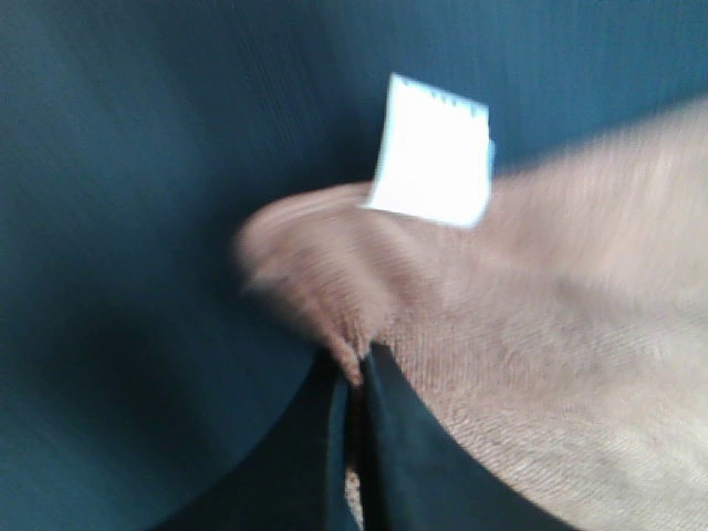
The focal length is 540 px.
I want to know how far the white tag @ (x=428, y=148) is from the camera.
About 5.7 in.

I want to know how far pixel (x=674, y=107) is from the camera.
About 6.2 in.

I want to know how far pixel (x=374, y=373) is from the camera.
About 4.0 in.

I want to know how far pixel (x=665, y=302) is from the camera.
About 6.5 in.

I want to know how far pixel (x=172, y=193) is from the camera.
About 5.4 in.

